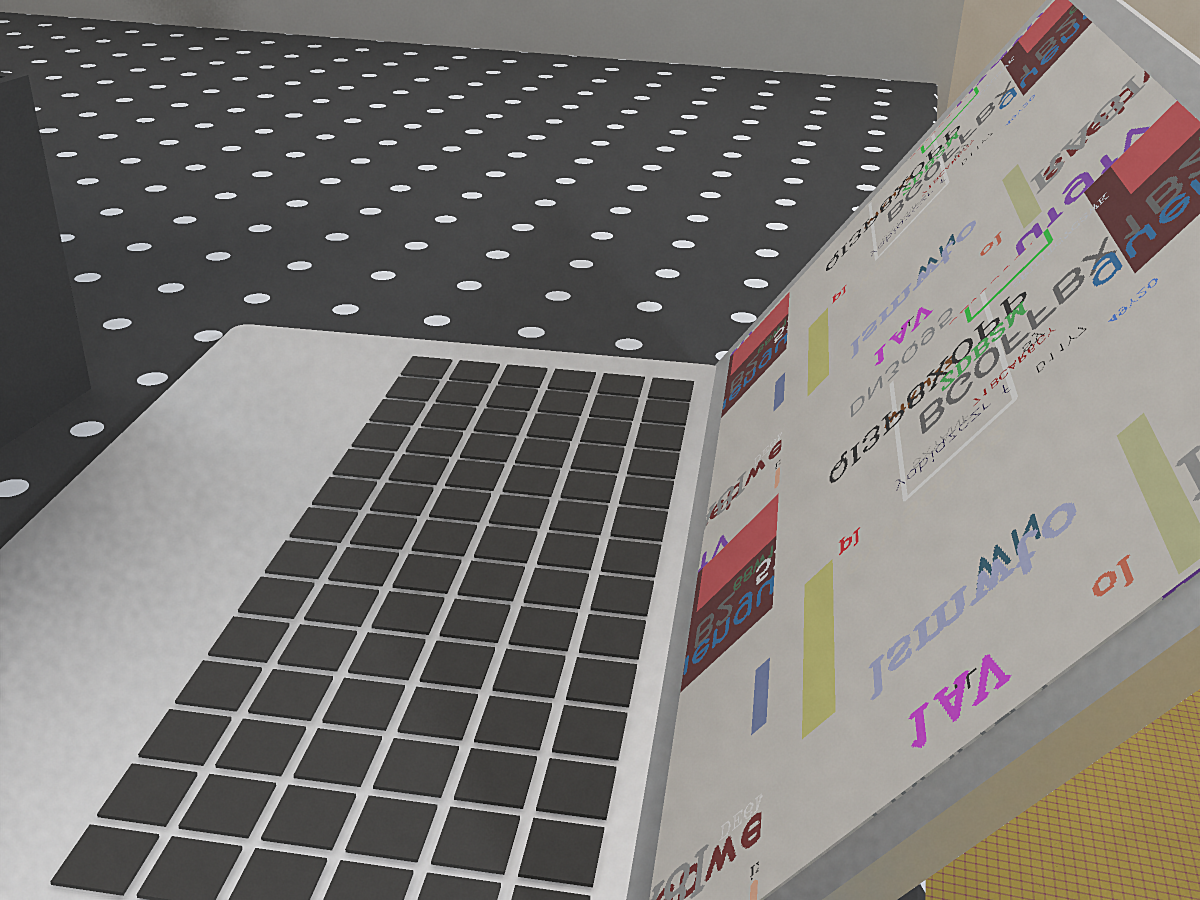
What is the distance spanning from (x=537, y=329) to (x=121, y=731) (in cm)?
28.6

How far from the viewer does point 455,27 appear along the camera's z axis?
105.3cm

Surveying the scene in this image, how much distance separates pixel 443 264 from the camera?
604 mm

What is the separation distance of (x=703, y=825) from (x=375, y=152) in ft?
2.01

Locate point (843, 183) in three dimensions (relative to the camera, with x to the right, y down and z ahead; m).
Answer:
(0.147, -0.161, 0.738)

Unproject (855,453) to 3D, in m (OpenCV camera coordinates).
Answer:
(0.062, 0.001, 0.297)

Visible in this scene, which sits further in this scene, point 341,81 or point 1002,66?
point 341,81

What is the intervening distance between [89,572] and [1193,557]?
0.961ft

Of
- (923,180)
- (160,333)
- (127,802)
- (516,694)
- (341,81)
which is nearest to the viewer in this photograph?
(127,802)

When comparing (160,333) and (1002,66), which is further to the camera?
(160,333)

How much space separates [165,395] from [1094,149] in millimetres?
323

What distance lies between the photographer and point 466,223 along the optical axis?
0.66 m

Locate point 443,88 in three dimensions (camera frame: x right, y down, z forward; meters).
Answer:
(-0.118, -0.274, 0.926)

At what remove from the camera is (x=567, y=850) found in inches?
10.40

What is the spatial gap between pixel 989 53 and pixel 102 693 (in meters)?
2.95

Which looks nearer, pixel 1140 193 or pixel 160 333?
pixel 1140 193

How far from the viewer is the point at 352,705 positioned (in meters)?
0.30

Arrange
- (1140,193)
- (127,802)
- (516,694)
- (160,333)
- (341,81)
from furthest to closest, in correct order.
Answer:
(341,81) > (160,333) > (516,694) > (127,802) > (1140,193)

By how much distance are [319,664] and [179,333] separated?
0.26 metres

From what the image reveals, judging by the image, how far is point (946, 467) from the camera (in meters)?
0.25

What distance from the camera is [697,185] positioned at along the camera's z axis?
2.387 feet

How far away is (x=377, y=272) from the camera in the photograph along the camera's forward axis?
59.2cm

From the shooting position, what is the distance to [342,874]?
0.843 ft
